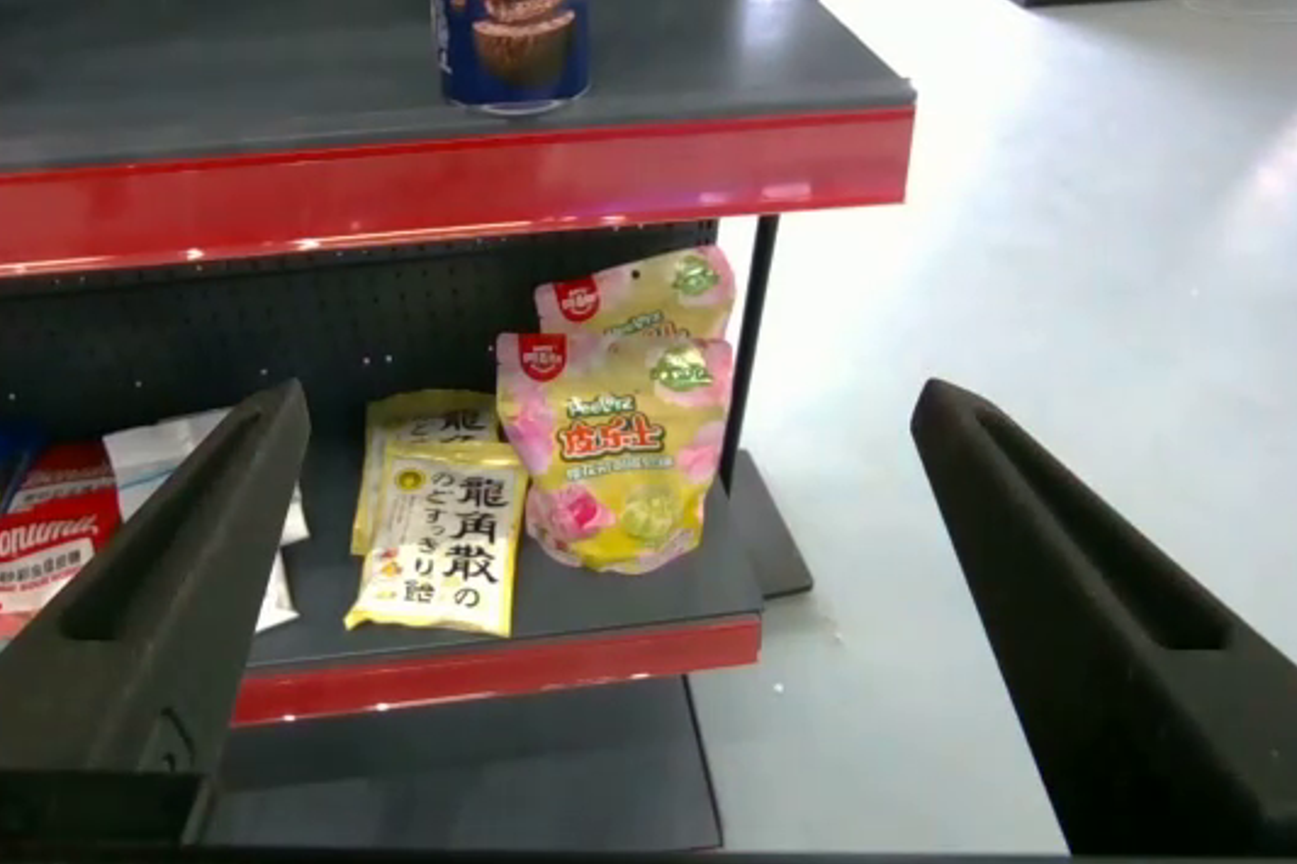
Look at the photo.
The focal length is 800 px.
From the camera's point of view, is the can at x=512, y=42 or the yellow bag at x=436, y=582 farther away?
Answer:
The yellow bag.
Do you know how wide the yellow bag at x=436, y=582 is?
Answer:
12.3 cm.
